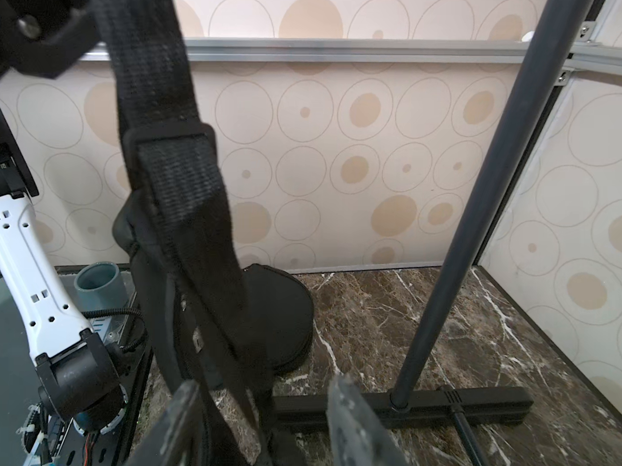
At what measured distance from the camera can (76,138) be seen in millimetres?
469

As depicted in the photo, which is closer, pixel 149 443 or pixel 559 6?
pixel 149 443

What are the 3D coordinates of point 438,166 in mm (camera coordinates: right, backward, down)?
(259, -674, -132)

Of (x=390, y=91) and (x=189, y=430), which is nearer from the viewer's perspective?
(x=189, y=430)

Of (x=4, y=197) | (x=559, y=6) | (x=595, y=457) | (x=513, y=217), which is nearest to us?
(x=559, y=6)

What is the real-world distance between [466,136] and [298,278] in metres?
0.435

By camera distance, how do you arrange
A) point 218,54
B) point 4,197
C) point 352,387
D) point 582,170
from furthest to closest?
1. point 582,170
2. point 218,54
3. point 4,197
4. point 352,387

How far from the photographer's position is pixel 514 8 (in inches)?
21.09

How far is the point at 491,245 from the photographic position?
780 millimetres

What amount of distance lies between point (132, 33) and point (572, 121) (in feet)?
2.396

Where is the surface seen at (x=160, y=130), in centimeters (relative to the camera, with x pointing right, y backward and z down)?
(-4.9, -9.0, -3.1)

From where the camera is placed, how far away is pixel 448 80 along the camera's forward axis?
575mm

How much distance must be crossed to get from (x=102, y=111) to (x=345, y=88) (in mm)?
424

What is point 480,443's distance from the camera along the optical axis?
1.524 ft

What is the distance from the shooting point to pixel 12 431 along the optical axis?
14.28 inches

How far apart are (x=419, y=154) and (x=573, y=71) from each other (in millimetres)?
261

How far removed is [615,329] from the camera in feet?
1.833

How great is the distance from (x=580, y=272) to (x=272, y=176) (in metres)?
0.567

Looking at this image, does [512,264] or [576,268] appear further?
[512,264]

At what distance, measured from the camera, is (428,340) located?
36.8 centimetres

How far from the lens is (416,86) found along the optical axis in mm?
567

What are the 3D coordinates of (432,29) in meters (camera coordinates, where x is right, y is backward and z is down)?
(0.194, -0.520, -0.313)

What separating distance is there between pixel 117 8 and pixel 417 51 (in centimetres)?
53.3
